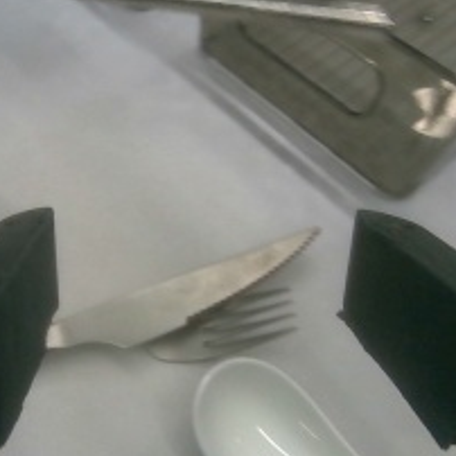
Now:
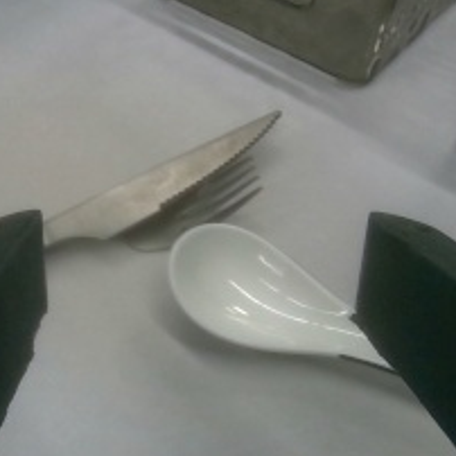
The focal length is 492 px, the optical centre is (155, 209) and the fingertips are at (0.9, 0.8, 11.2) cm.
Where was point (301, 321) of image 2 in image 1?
out of view
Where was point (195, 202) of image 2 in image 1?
[223, 316]
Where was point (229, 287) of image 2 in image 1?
[257, 435]
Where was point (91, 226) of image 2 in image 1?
[112, 331]
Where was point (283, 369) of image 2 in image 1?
out of view
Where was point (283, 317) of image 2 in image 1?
out of view
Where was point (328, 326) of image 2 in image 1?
out of view
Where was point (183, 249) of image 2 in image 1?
[213, 387]
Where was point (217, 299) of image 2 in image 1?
[243, 444]
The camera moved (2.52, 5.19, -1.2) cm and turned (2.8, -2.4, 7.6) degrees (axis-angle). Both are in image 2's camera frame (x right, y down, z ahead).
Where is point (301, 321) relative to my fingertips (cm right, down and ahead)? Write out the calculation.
Same point in image 1: out of view, so can't triangulate
Depth ≈ 17.1 cm
Right of the camera = (x - centre x) · depth / focal length = (301 - 155) · 17.1 / 492 = 5.1 cm
Down from the camera = (y - centre y) · depth / focal length = (321 - 209) · 17.1 / 492 = 3.9 cm
Offset = (right, down, depth) - fingertips = (5.1, 3.9, 17.1) - (0.9, 0.8, 11.2) = (4.2, 3.1, 5.9) cm
Between the fingers? no
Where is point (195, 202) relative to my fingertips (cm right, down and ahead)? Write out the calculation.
Same point in image 1: (223, 316)
Lens distortion: small
Without the rotation = (223, 316) rotated by (-2.8, 2.4, -7.6) degrees = (260, 331)
Disparity in y = 331 - 202 = 129 px
Pixels from centre = 331 - 209 = 122 px
Depth = (focal length · move down - pixels from centre · move ahead) / disparity = (492 · 5.19 - 122 · (-1.2)) / 129 = (2553.48 - (-146.4)) / 129 = 2699.88 / 129 = 20.9 cm
Right of the camera = (x - centre x) · depth / focal length = (195 - 155) · 20.9 / 492 = 1.7 cm
Down from the camera = (y - centre y) · depth / focal length = (202 - 209) · 20.9 / 492 = -0.3 cm
Offset = (right, down, depth) - fingertips = (1.7, -0.3, 20.9) - (0.9, 0.8, 11.2) = (0.8, -1.1, 9.7) cm
Between the fingers? no
